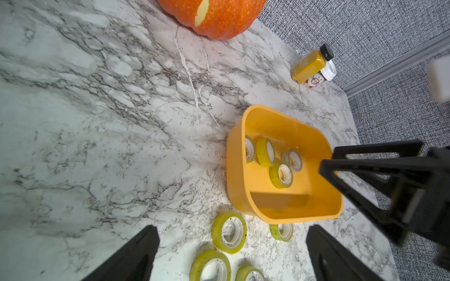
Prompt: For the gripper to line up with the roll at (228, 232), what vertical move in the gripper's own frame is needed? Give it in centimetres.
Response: Down 11.6 centimeters.

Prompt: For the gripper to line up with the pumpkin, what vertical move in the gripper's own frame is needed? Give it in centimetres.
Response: Up 13.9 centimeters.

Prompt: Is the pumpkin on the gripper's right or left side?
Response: Left.

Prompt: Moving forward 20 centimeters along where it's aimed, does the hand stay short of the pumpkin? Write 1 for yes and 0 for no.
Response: 1

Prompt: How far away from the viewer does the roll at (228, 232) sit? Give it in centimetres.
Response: 22.0 centimeters.

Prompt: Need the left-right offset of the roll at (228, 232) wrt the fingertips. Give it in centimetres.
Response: Left 0.1 centimeters.

